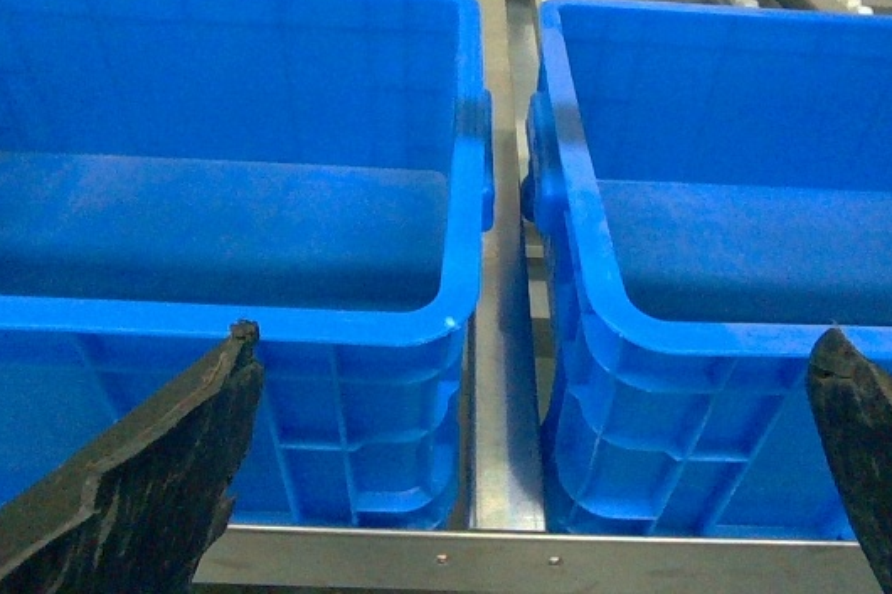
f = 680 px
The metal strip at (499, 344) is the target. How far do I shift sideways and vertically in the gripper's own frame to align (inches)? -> Right: 0.2 in, then down: 8.3 in.
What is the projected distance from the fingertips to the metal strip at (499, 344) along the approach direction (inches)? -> ~9.5 in.
